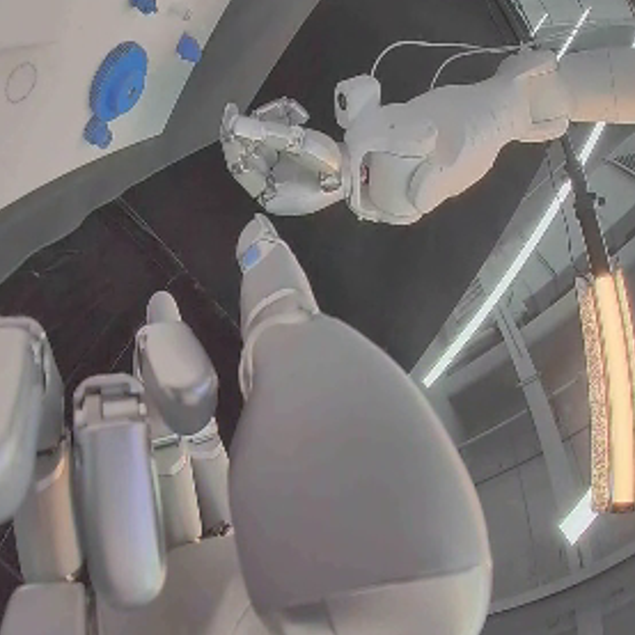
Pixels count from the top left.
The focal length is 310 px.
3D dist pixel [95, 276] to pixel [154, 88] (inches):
20.4
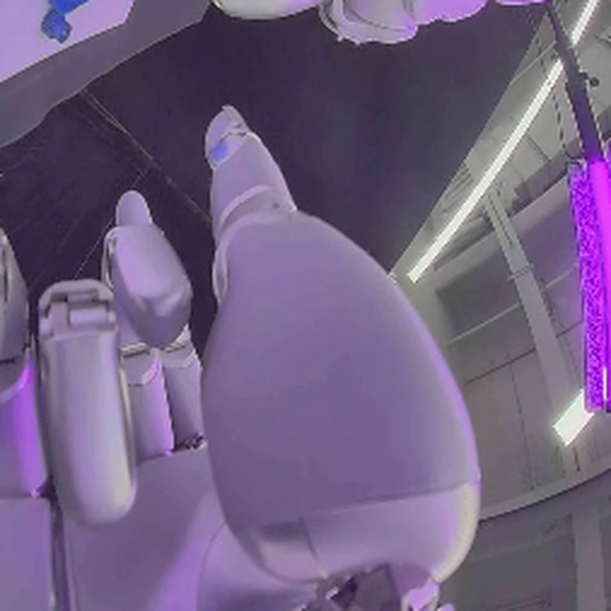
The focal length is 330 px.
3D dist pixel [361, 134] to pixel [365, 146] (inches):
1.7
